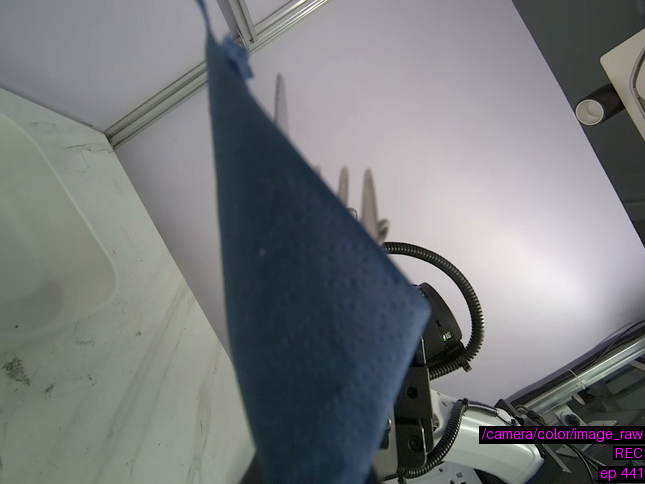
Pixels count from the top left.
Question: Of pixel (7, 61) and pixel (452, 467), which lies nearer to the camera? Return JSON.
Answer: {"result": "pixel (452, 467)"}

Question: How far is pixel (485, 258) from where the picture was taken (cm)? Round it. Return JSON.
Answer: {"result_cm": 66}

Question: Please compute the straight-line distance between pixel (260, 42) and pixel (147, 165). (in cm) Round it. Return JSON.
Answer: {"result_cm": 39}

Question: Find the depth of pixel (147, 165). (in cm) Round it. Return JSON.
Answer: {"result_cm": 66}

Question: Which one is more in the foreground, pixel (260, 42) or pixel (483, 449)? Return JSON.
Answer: {"result": "pixel (483, 449)"}

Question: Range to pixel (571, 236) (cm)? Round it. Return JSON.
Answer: {"result_cm": 66}

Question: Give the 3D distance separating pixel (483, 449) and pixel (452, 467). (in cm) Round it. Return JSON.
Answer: {"result_cm": 4}

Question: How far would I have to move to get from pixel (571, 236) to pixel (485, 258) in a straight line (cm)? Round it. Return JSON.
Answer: {"result_cm": 20}

